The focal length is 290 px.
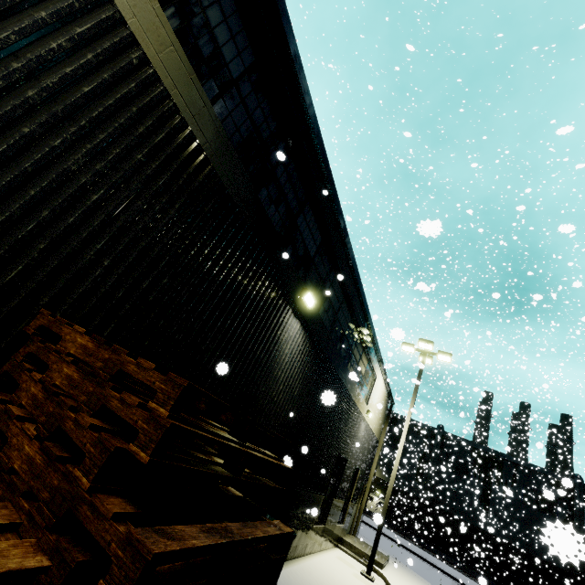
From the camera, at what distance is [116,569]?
49.0 inches

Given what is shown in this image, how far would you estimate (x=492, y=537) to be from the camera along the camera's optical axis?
1566 inches

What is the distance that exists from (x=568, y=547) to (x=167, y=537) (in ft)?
6.25

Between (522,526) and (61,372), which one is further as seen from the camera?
(522,526)

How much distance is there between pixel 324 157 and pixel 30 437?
6.25m

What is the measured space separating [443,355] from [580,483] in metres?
44.7

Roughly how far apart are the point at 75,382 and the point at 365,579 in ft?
46.7

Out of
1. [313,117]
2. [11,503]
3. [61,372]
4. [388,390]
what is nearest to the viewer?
[11,503]

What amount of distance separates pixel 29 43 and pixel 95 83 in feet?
1.57

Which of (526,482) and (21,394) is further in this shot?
(526,482)

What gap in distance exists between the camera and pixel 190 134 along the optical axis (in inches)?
144

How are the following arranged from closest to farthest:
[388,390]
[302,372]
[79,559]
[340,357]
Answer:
[79,559] < [302,372] < [340,357] < [388,390]

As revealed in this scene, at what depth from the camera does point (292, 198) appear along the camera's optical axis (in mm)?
5996

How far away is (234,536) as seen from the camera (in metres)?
1.85

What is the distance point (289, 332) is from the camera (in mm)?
6531

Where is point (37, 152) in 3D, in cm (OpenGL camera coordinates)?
(-215, 119, -247)

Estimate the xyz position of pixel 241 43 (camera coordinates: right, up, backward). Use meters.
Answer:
(-0.74, 3.62, -4.25)

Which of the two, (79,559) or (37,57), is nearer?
(79,559)

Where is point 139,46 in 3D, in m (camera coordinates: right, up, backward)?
(-1.57, 2.52, -2.99)

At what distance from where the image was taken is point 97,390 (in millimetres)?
1909

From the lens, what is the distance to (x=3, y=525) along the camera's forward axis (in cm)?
131

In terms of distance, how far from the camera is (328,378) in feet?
29.7

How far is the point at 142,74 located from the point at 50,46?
801 millimetres
